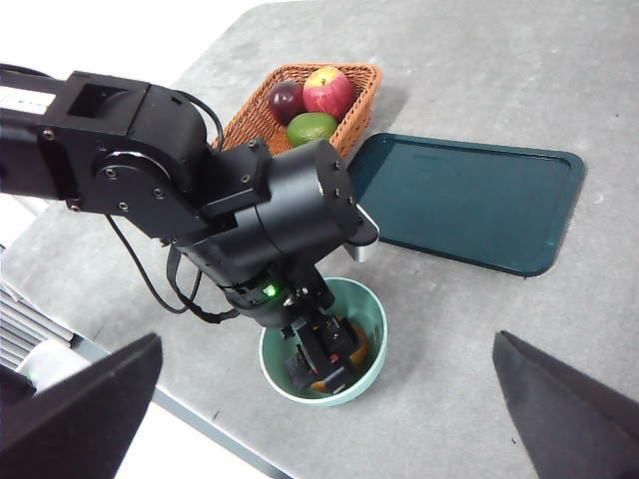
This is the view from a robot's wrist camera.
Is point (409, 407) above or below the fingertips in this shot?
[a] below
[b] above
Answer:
a
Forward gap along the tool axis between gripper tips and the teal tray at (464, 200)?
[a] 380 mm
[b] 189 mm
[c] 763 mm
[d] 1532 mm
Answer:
a
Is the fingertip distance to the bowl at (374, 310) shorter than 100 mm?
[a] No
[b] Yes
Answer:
a
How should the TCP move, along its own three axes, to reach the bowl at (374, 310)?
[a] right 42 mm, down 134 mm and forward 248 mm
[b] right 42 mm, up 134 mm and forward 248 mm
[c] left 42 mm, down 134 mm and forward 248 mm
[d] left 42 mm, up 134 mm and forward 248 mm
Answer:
a
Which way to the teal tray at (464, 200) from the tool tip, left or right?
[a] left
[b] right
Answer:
b
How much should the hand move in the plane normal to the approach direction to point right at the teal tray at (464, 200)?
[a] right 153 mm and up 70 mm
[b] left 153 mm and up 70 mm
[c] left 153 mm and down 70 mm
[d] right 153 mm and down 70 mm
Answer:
d
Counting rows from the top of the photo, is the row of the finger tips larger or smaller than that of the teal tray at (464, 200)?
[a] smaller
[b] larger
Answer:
b
